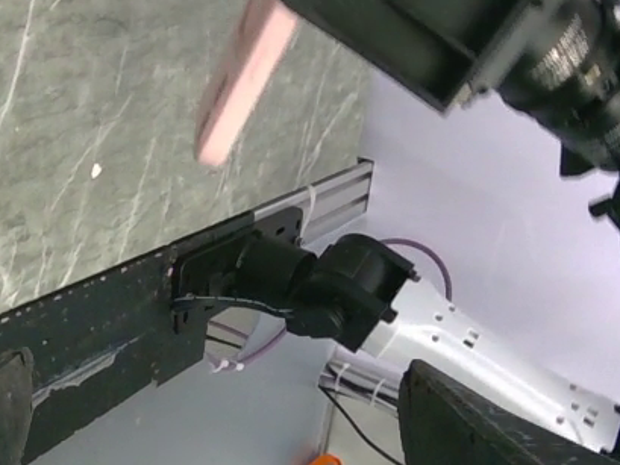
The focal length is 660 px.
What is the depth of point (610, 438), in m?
0.478
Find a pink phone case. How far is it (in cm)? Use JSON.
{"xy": [267, 24], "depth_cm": 25.6}
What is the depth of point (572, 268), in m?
0.716
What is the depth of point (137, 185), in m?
0.455
